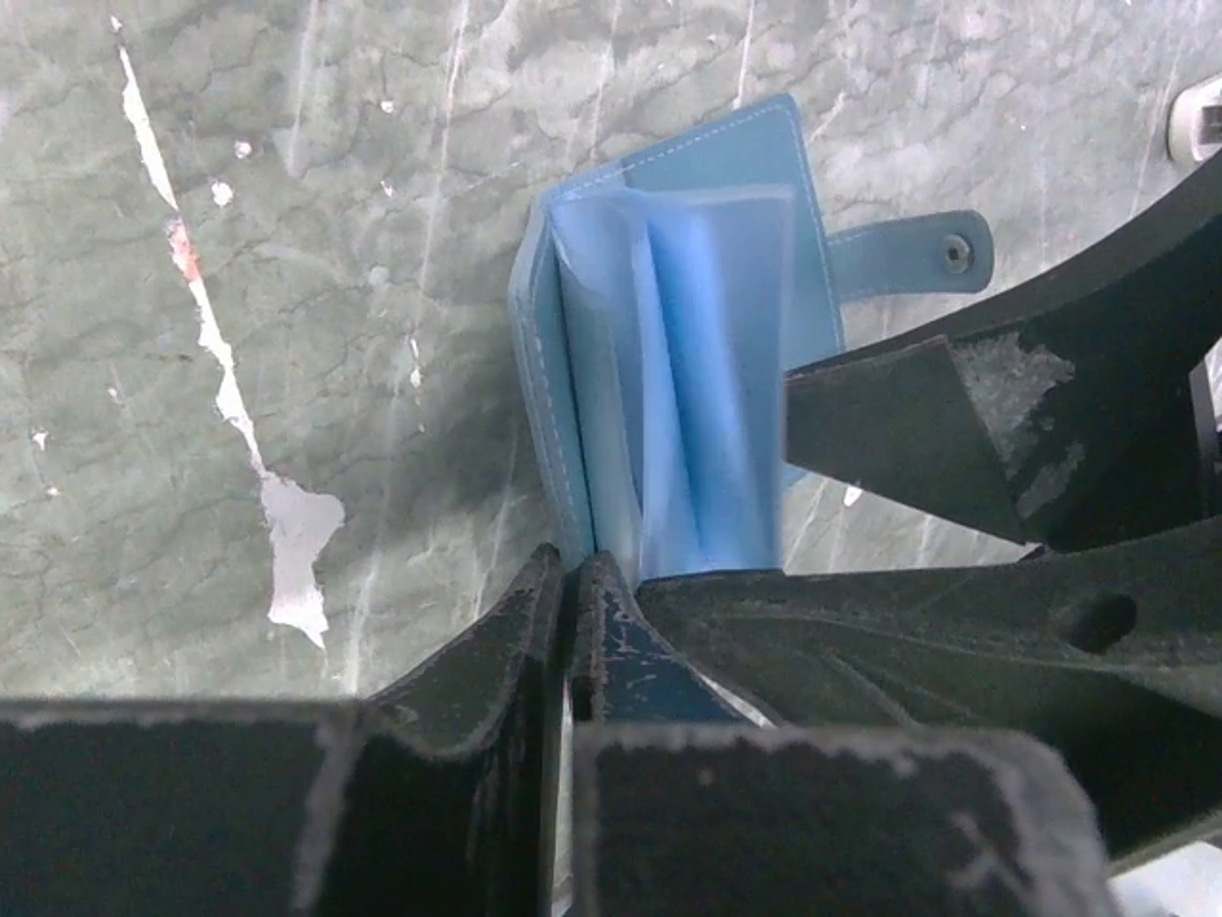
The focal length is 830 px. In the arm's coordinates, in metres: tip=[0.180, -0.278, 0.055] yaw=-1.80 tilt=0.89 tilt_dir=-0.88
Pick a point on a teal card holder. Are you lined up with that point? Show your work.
Teal card holder: at (673, 287)
Spot straight below the gripper: (456, 501)
Error right in the image ≈ 0.018 m
Error up in the image ≈ 0.048 m
Image right, in the arm's axes = (cos(yaw), sin(yaw)) = (cos(-1.80), sin(-1.80)) = (-0.227, -0.974)
Image up, in the arm's axes = (-sin(yaw), cos(yaw)) = (0.974, -0.227)
Move = error right * image right + error up * image up = 0.018 * (-0.227, -0.974) + 0.048 * (0.974, -0.227) = (0.043, -0.028) m
New position = tip + move = (0.180, -0.278) + (0.043, -0.028) = (0.223, -0.306) m
Length of the move = sqrt(0.043^2 + (-0.028)^2) = 0.051 m
Lined up (within 0.02 m)? 0.051 >= 0.02, so no
